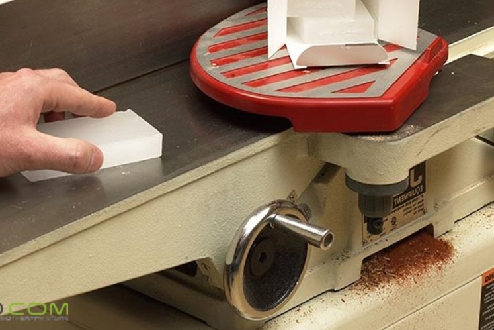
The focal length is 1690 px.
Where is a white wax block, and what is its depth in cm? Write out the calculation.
Location: (108, 138)
Edges: (22, 172), (161, 134)
Size in pixels = sqrt((161 - 22)^2 + (172 - 134)^2) = 144 px
Actual size ≈ 11.4 cm
Distance from the camera = focal length * actual size / size in pixels = 1690 * 11.4 / 144 = 133.8 cm
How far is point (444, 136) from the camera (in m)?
1.390
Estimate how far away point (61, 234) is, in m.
1.226
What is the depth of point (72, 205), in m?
1.259
